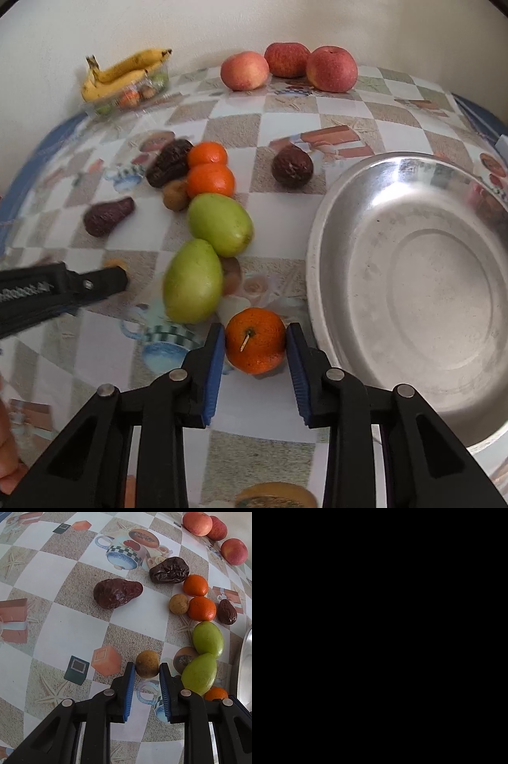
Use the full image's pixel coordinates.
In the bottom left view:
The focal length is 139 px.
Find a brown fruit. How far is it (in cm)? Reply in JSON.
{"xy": [146, 663], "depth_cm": 12.0}
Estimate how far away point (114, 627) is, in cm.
14.5
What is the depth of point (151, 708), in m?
0.137
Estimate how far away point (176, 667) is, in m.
0.163
